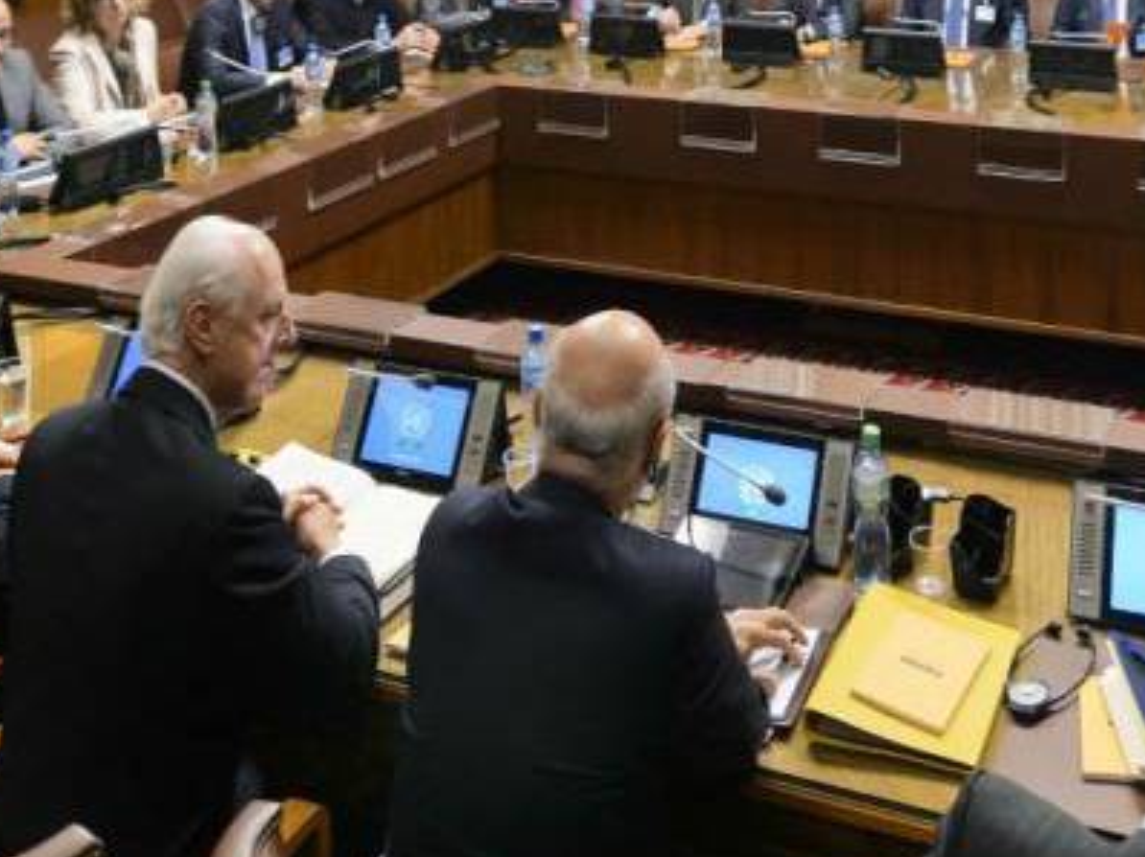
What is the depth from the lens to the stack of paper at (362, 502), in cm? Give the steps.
Opposite edges: (257, 467), (420, 538)
Real span across the view ≈ 26.3 cm
Apparent span = √((420 - 257)² + (538 - 467)²) = 178 px
Focal length ≈ 1670 px
Depth = focal length · real span / apparent span = 1670 · 26.3 / 178 = 246.7 cm
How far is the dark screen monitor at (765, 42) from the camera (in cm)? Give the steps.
Opposite edges: (720, 43), (799, 43)
Real span across the view ≈ 25.9 cm
Apparent span = 799 - 720 = 79 px
Depth = focal length · real span / apparent span = 1670 · 25.9 / 79 = 547.5 cm
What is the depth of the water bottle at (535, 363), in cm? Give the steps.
Opposite edges: (539, 322), (528, 394)
Real span across the view ≈ 12.3 cm
Apparent span = √((539 - 528)² + (394 - 322)²) = 73 px
Depth = focal length · real span / apparent span = 1670 · 12.3 / 73 = 281.4 cm
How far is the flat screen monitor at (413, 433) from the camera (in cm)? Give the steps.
Opposite edges: (435, 378), (412, 488)
Real span across the view ≈ 17.4 cm
Apparent span = √((435 - 412)² + (488 - 378)²) = 112 px
Depth = focal length · real span / apparent span = 1670 · 17.4 / 112 = 259.4 cm
